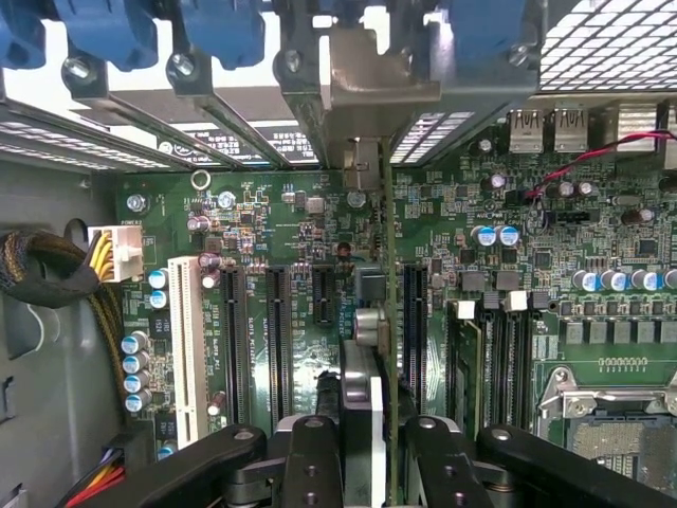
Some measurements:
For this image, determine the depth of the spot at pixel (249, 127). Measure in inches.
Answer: The spot at pixel (249, 127) sits about 4.3 in away.
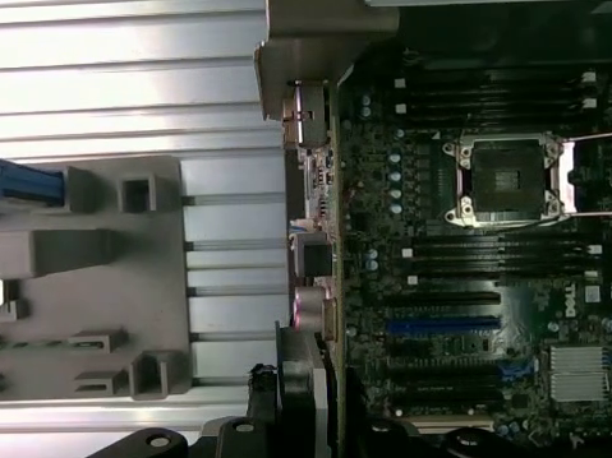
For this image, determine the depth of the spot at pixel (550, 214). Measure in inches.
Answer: The spot at pixel (550, 214) sits about 16.3 in away.
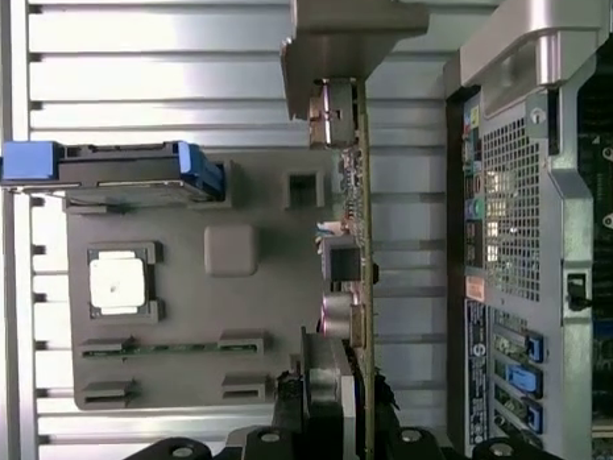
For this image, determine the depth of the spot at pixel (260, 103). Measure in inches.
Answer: The spot at pixel (260, 103) sits about 17.2 in away.
